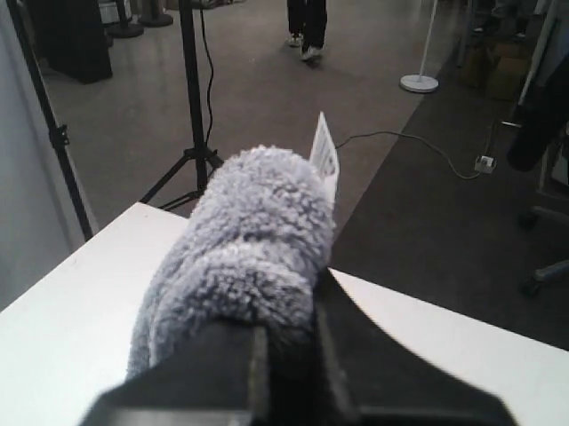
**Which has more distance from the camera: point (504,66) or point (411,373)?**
point (504,66)

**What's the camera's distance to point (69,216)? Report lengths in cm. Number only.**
115

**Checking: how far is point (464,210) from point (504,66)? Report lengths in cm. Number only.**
131

